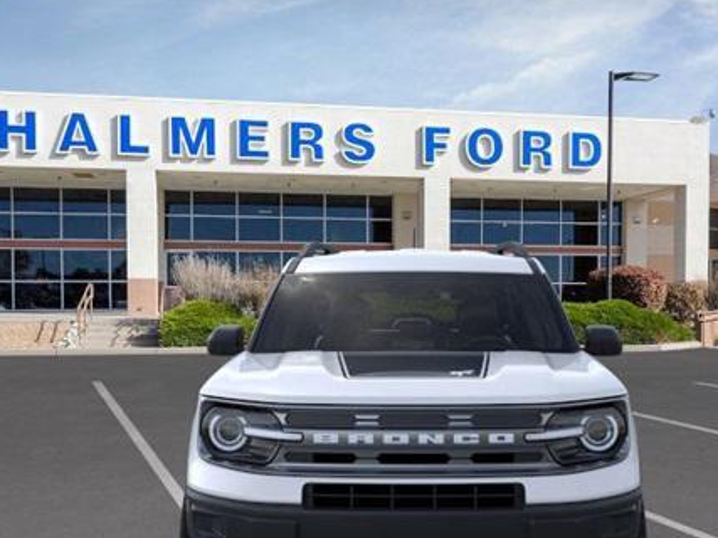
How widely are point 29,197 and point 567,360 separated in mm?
34535

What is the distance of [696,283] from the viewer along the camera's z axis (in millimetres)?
29829

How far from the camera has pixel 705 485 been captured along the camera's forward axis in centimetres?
710

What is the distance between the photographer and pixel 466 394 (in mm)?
3519

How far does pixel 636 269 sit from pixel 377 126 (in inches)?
421

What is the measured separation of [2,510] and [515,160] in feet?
92.3

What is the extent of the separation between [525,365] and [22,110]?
2945cm

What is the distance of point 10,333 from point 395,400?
24181 mm

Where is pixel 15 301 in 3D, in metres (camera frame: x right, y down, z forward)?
(-13.40, 1.31, 35.08)

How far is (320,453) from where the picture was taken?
3.49 metres

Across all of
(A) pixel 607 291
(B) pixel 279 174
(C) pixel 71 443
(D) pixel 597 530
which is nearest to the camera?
(D) pixel 597 530

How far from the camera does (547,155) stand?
108ft

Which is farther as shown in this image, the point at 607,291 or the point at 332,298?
the point at 607,291

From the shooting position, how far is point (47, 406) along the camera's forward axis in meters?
12.4

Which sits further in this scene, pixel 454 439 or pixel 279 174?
pixel 279 174

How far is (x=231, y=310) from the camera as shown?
2446cm

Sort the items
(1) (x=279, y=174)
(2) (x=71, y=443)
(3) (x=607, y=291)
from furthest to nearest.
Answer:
1. (1) (x=279, y=174)
2. (3) (x=607, y=291)
3. (2) (x=71, y=443)

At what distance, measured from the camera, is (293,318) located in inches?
194

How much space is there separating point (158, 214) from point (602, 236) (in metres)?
19.0

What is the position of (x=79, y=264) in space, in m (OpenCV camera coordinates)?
(-11.03, -0.14, 35.40)

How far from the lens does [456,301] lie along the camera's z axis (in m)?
5.43

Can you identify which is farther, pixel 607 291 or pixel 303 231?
pixel 303 231

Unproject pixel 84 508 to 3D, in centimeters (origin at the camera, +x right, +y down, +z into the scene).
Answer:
(-206, 180, 662)
